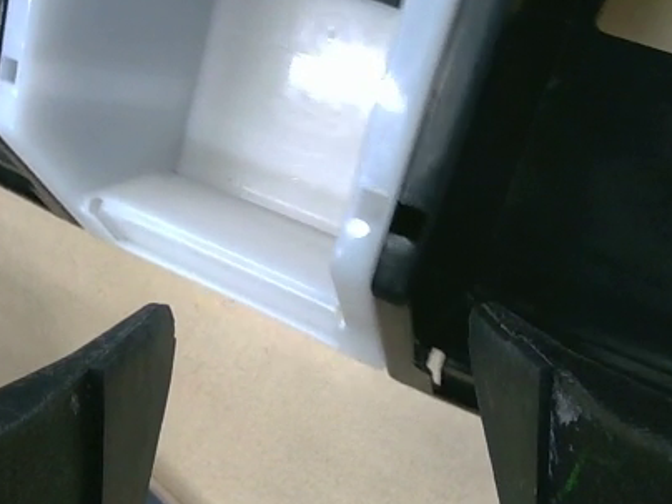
Tell me how far into the scene the spot at 413,120 sits, measured from the camera.
A) 5.2 inches B) 2.4 inches
A
Estimate the camera's range to the spot at 461,87.
A) 5.0 inches B) 2.6 inches
A
Work out how far the spot at 343,449 is from the camera's viewpoint.
A) 16.2 inches B) 9.6 inches
B
